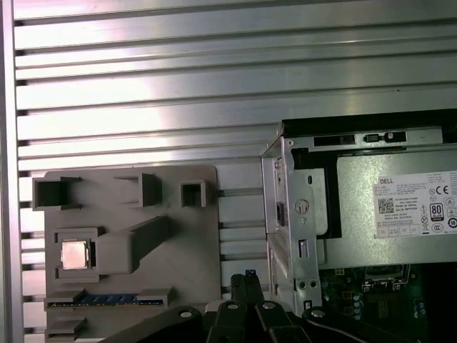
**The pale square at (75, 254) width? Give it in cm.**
3.3 centimetres

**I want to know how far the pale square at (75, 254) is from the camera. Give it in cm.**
33.7 centimetres

